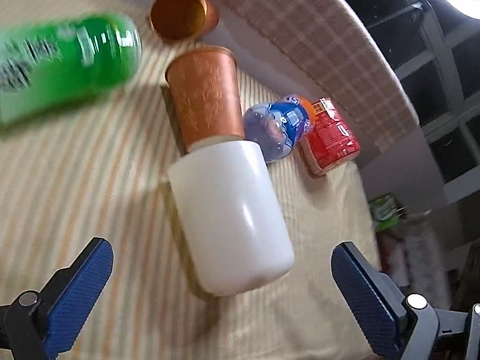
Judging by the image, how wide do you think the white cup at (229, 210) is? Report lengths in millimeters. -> 69 millimeters
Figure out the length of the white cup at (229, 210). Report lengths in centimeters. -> 9.8 centimeters
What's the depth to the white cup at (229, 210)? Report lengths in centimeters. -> 17.1 centimeters
